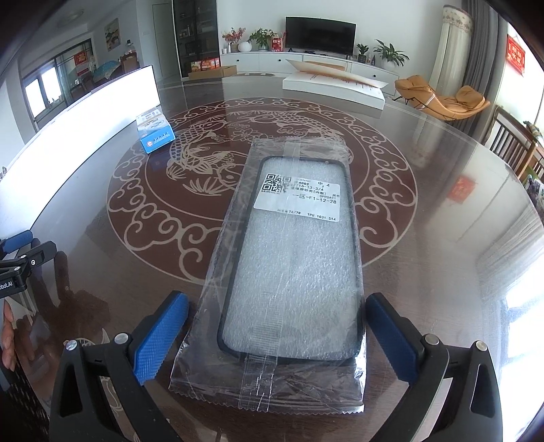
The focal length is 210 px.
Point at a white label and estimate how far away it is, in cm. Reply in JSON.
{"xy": [300, 197], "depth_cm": 14.6}
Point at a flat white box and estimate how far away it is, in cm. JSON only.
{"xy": [334, 87], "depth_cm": 31.8}
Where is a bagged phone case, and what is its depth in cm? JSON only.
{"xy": [288, 269], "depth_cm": 11.5}
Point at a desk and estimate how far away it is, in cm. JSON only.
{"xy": [441, 204], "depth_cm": 16.6}
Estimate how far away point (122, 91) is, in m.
0.241
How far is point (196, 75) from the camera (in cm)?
216.1
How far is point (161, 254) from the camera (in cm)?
13.3
